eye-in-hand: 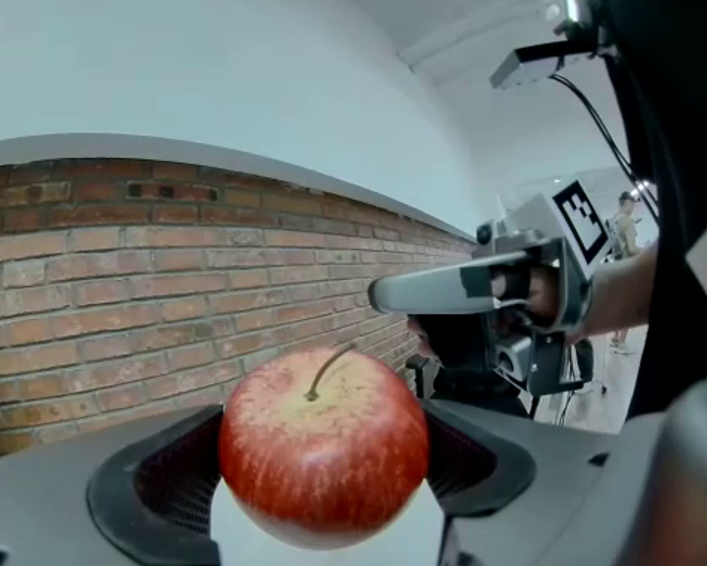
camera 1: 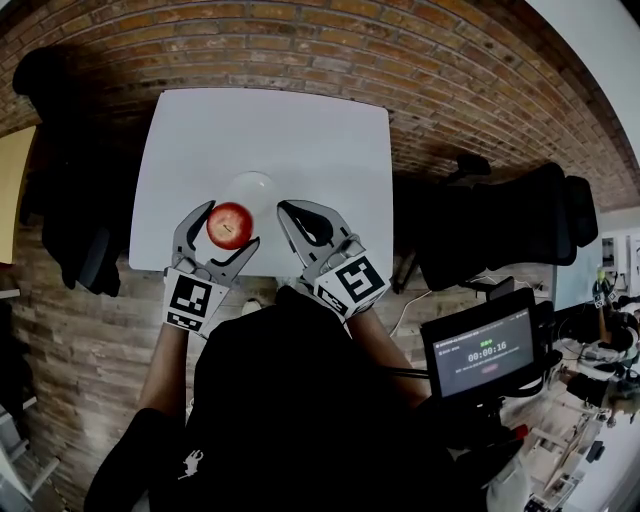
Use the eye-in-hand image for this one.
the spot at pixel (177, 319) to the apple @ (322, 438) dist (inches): 21
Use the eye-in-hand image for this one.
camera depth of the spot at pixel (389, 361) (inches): 41
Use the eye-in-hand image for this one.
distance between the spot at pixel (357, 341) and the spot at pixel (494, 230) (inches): 30
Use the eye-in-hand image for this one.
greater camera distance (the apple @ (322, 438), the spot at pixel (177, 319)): spot at pixel (177, 319)
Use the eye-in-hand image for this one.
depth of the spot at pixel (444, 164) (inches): 63
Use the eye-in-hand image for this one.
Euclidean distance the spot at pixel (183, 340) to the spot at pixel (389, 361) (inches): 35
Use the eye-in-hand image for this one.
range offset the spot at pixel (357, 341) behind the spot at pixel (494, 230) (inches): 27
